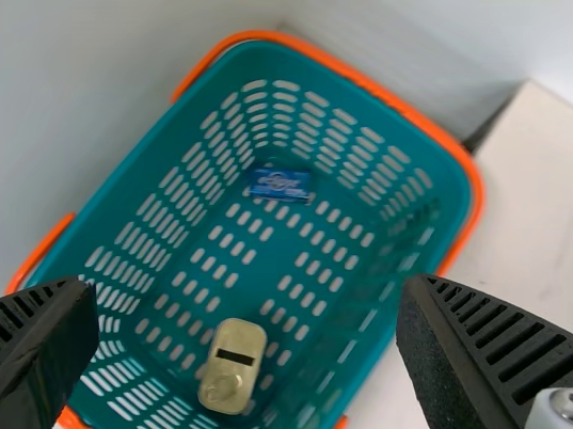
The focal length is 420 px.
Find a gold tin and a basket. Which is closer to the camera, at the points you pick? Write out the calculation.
Gold tin: pixel (233, 367), depth ≈ 45.6 cm
Basket: pixel (164, 149), depth ≈ 36.9 cm
Comparison: 36.9 < 45.6
Answer: basket
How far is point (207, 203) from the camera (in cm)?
50.1
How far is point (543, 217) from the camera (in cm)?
41.2
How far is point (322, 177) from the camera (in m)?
0.55
